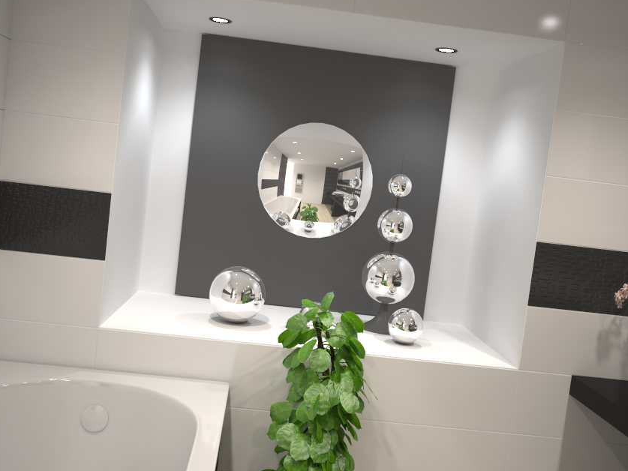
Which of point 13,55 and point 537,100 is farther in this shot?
point 537,100

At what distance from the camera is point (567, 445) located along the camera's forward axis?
2932mm

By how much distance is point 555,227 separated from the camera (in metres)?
2.83

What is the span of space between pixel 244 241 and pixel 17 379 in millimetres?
1386

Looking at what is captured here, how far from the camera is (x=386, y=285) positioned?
3.20 metres

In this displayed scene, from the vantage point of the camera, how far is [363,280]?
10.8 feet

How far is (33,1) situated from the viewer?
2.60 metres

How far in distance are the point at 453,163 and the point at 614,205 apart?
3.22 ft

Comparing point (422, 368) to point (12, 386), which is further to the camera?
point (422, 368)

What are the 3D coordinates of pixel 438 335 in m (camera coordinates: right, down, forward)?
(0.63, 0.50, 3.36)

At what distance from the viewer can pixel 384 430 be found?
2.87 metres

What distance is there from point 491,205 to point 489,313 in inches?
22.1

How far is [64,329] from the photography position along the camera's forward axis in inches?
107

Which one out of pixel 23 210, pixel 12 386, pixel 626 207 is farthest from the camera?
pixel 626 207

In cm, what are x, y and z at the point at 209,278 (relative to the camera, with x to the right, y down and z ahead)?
(-56, 23, 357)

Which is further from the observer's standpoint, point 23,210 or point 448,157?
point 448,157

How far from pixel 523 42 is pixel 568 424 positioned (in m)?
1.67

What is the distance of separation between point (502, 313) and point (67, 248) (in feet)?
6.42

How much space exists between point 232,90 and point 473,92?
1.30 metres

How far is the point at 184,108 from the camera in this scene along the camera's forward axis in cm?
350

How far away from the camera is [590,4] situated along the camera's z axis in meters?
2.75

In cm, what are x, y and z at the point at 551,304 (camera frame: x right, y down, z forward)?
(102, 30, 287)

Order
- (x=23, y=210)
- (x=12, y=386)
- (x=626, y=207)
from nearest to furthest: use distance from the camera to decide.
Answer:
(x=12, y=386) < (x=23, y=210) < (x=626, y=207)
